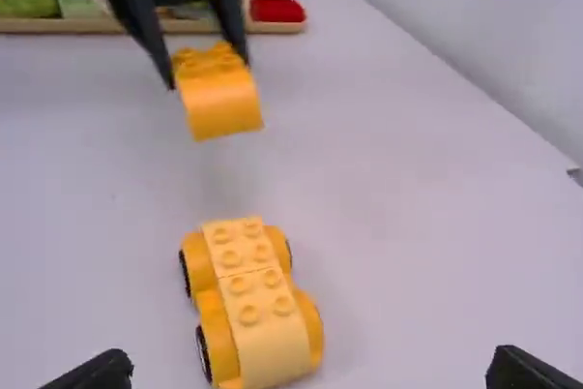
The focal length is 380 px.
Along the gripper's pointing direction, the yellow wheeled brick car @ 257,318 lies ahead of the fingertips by 7.0 cm.
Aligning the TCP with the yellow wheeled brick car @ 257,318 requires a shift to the left.
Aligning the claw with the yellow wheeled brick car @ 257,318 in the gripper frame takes 2.5 cm left and 4.1 cm down.
